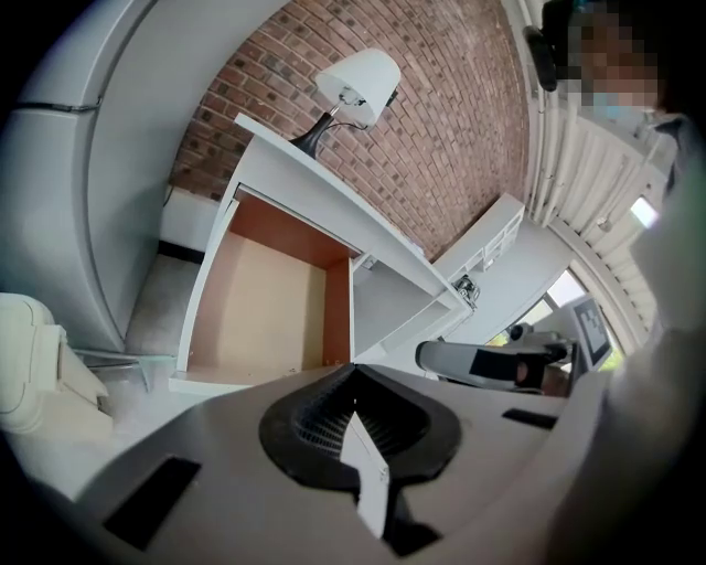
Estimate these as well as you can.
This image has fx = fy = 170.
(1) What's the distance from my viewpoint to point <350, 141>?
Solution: Approx. 66.2 centimeters
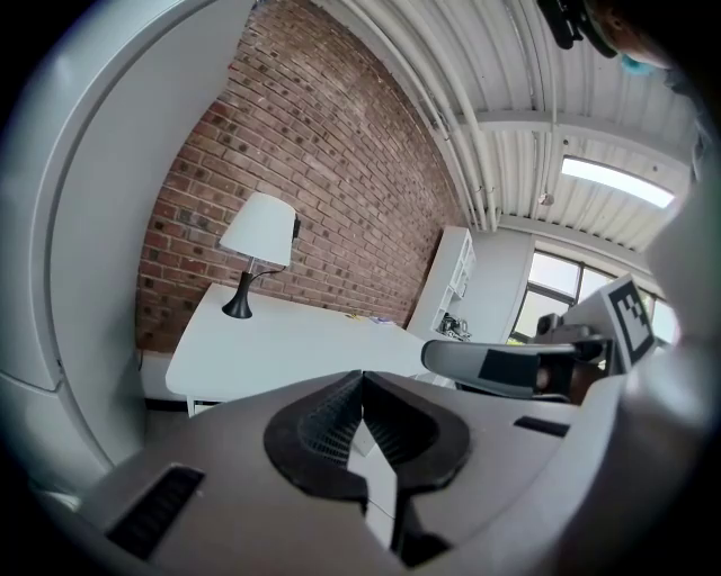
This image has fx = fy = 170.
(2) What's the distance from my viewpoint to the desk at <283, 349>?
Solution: Approx. 41.4 centimeters
